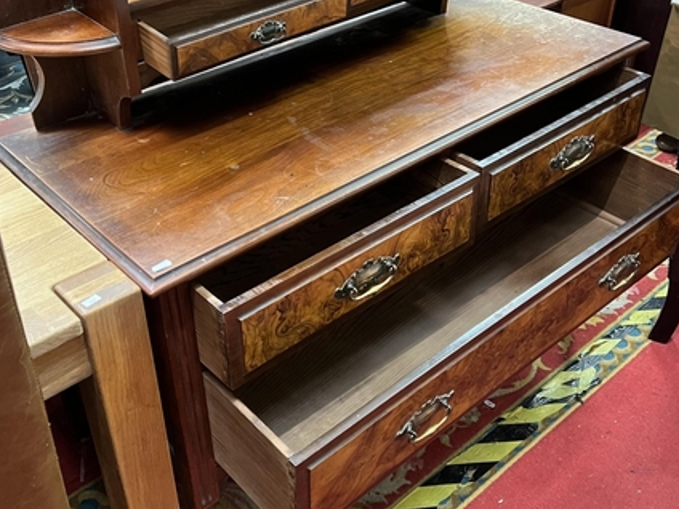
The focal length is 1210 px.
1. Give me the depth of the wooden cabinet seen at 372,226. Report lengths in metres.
1.856
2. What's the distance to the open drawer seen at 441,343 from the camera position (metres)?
2.156
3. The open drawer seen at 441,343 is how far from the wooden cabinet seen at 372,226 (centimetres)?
39.0
